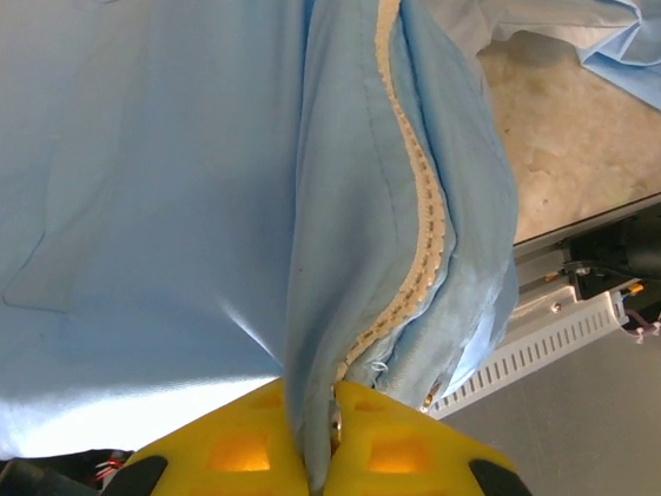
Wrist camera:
Input: What distance separates the spot at pixel <502, 71> from the camera in inches?
Output: 18.7
Input: how far away is the spot at pixel <65, 365> from the camera in this shot
(in inches)
Output: 9.8
Input: Straight-line distance, the spot at pixel <52, 194> to the spot at pixel <113, 337> in inches?
Output: 4.1
Input: Please tell me whether the spot at pixel <52, 194> or the spot at pixel <456, 436> is farther from the camera.
Output: spot at pixel <52, 194>
Input: The spot at pixel <542, 332> — depth in inches?
Output: 19.3
Input: Let me know the depth of the spot at pixel <643, 420>. (in inches)
Output: 21.7
